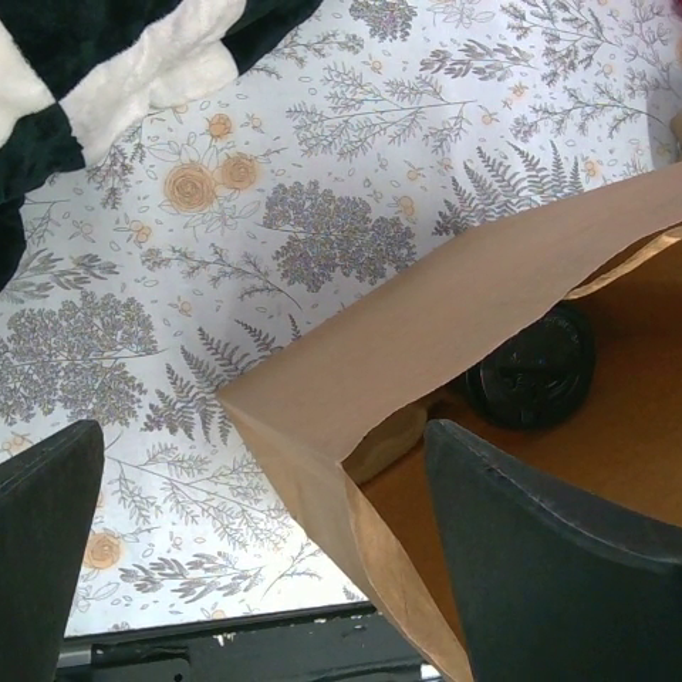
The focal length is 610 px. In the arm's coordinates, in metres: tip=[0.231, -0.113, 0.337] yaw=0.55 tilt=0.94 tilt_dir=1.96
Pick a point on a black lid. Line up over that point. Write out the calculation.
Black lid: pixel (526, 387)
Where the gripper would land: (183, 393)
Error right in the picture ~ 0.203 m
Error up in the picture ~ 0.007 m
Picture right, in the arm's axes = (cos(yaw), sin(yaw)) = (cos(0.55), sin(0.55)) = (0.853, 0.523)
Picture up, in the arm's axes = (-sin(yaw), cos(yaw)) = (-0.523, 0.853)
Move = error right * picture right + error up * picture up = 0.203 * (0.853, 0.523) + 0.007 * (-0.523, 0.853) = (0.169, 0.112) m
New position = tip + move = (0.231, -0.113) + (0.169, 0.112) = (0.400, -0.001) m
Length of the move = sqrt(0.169**2 + 0.112**2) = 0.203 m
Lined up before the move (within 0.02 m)? 0.203 >= 0.02, so no
